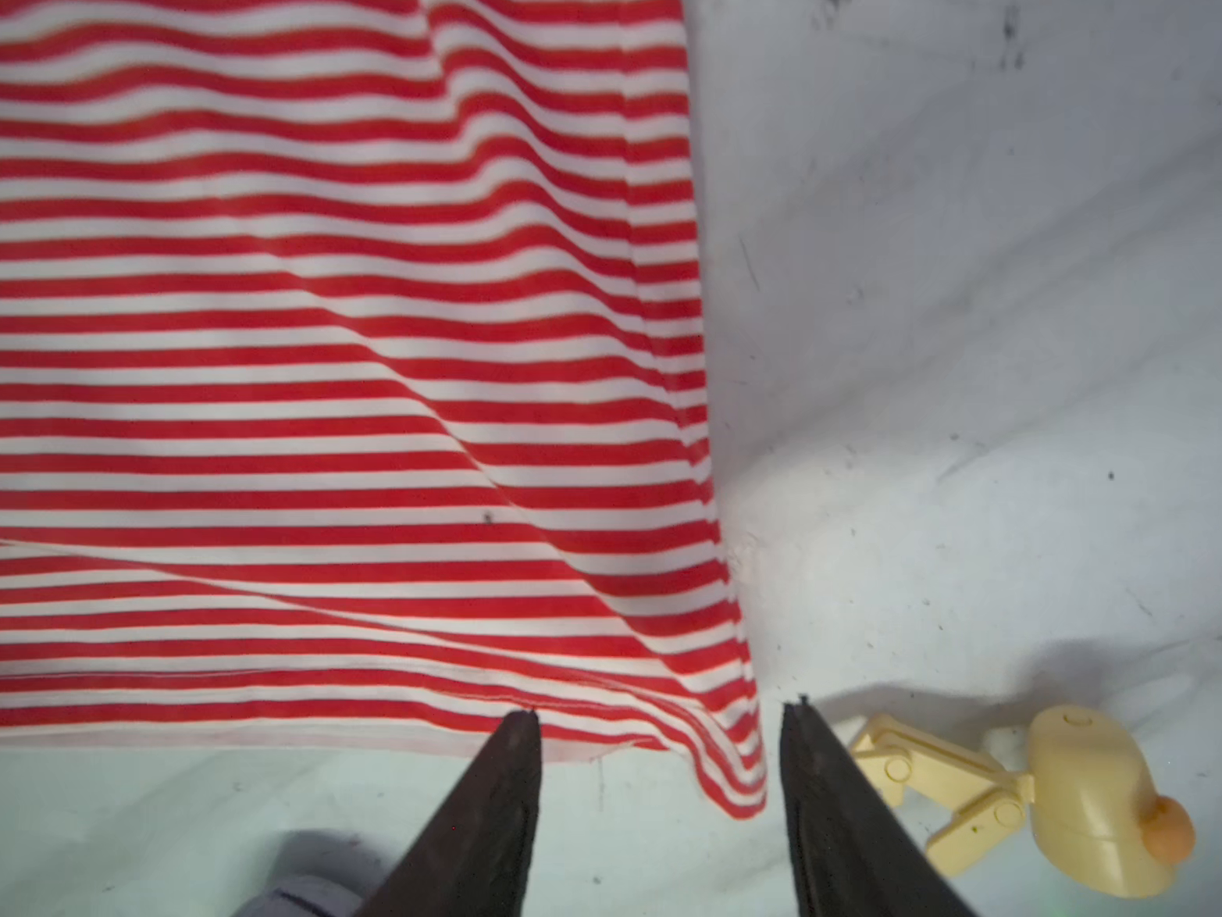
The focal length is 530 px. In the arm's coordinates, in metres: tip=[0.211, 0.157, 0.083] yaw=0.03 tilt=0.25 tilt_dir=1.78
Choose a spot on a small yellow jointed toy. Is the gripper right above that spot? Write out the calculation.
Small yellow jointed toy: pixel (1084, 801)
Spot straight below the gripper: (667, 587)
Error right in the image ≈ 0.115 m
Error up in the image ≈ -0.051 m
Image right, in the arm's axes = (cos(yaw), sin(yaw)) = (cos(0.03), sin(0.03)) = (1.000, 0.030)
Image up, in the arm's axes = (-sin(yaw), cos(yaw)) = (-0.030, 1.000)
Move = error right × image right + error up × image up = 0.115 × (1.000, 0.030) + (-0.051) × (-0.030, 1.000) = (0.117, -0.048) m
Goal = tip + move = (0.211, 0.157) + (0.117, -0.048) = (0.328, 0.109) m
Length of the move = √(0.117² + (-0.048)²) = 0.126 m
Lined up (within 0.02 m)? 0.126 ≥ 0.02, so no
